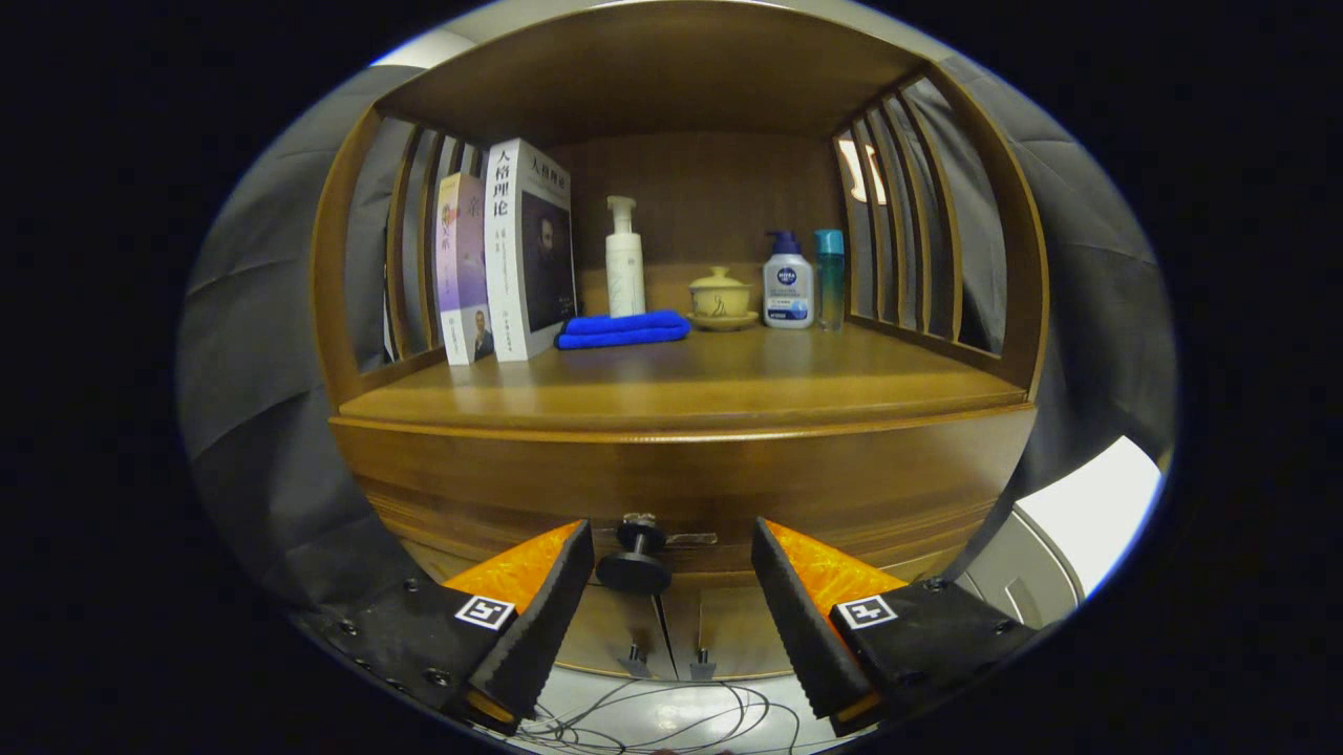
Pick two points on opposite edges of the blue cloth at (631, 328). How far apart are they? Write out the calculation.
True size ≈ 13.1 cm
Edges: (559, 335), (689, 324)
Size in the image = √((689 − 559)² + (335 − 324)²) = 130 px
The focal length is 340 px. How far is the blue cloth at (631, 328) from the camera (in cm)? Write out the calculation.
Distance = focal length × true size ÷ size in the image = 340 × 13.1 ÷ 130 = 34.3 cm
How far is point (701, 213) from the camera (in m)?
0.43
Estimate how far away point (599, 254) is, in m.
0.45
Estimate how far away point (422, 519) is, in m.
0.18
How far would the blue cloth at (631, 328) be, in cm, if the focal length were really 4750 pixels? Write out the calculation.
Distance = focal length × true size ÷ size in the image = 4750 × 13.1 ÷ 130 = 478.7 cm
